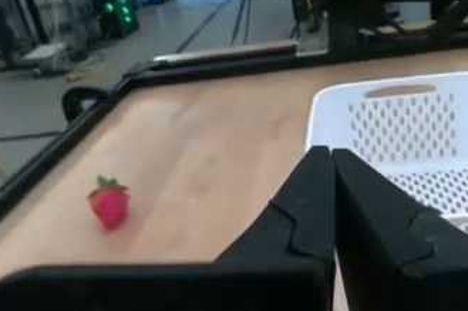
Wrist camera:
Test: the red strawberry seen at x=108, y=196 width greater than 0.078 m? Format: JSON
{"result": false}

